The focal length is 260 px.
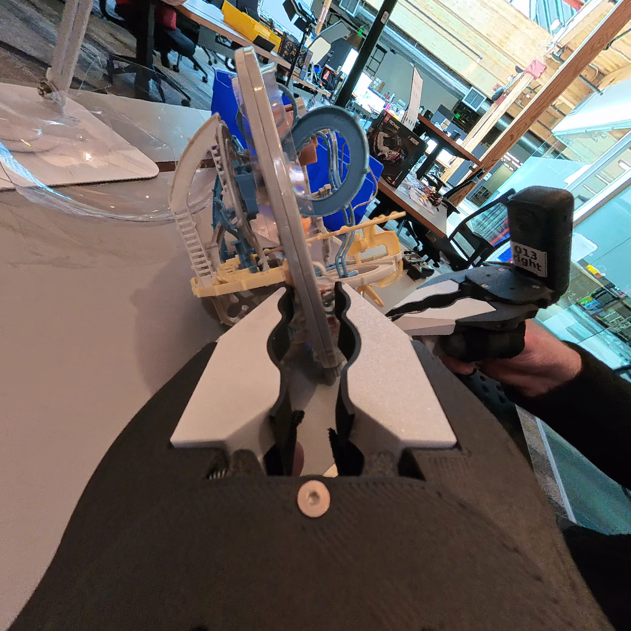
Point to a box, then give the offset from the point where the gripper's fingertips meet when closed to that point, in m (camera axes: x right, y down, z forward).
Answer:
(396, 150), offset (0.471, -0.942, 1.386)

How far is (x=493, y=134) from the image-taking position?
4.962 meters

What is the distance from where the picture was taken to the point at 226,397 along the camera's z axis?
2.89 inches

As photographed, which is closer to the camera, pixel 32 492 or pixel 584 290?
pixel 32 492

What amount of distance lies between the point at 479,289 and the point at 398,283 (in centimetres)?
20.7

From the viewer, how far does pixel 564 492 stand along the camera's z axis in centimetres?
164.1

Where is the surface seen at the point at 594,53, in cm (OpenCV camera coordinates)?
(268.4, -252.5, 255.1)

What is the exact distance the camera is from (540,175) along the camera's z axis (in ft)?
15.023

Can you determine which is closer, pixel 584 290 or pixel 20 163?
pixel 20 163

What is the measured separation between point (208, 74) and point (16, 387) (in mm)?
5102

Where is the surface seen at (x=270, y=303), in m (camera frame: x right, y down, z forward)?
(-0.019, -0.005, 0.115)

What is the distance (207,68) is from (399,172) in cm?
412.0

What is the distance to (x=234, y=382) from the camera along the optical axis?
0.078 metres

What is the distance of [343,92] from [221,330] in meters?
1.467

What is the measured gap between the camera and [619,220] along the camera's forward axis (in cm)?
313.5

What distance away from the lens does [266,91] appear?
0.380 ft

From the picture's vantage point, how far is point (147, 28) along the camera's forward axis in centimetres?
160.1

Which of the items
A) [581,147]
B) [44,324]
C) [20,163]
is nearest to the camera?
[44,324]
